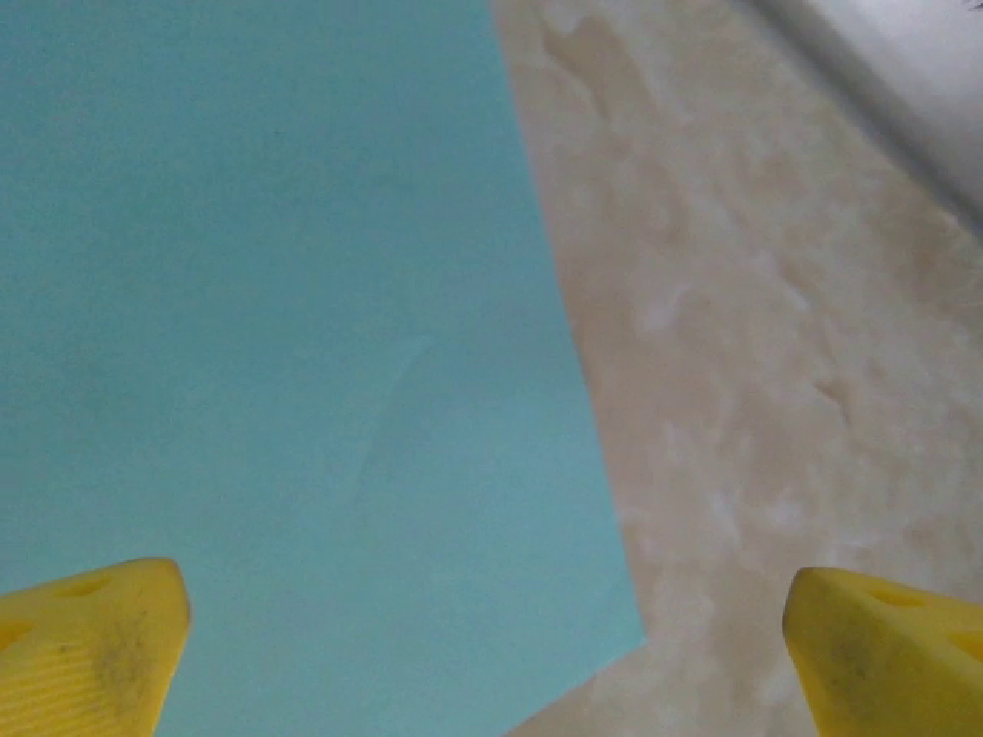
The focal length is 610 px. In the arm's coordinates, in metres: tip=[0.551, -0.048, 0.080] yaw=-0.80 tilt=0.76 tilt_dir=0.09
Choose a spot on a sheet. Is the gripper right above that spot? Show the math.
Sheet: pixel (278, 337)
Spot straight below the gripper: (362, 540)
Offset right in the picture ≈ -0.021 m
Offset up in the picture ≈ 0.047 m
Picture right, in the arm's axes = (cos(yaw), sin(yaw)) = (cos(-0.80), sin(-0.80)) = (0.697, -0.717)
Picture up, in the arm's axes = (-sin(yaw), cos(yaw)) = (0.717, 0.697)
Move = offset right · picture right + offset up · picture up = -0.021 · (0.697, -0.717) + 0.047 · (0.717, 0.697) = (0.019, 0.048) m
Target = tip + move = (0.551, -0.048) + (0.019, 0.048) = (0.570, 0.000) m
Distance to move = √(0.019² + 0.048²) = 0.052 m
Lined up (within 0.02 m)? 0.052 ≥ 0.02, so no
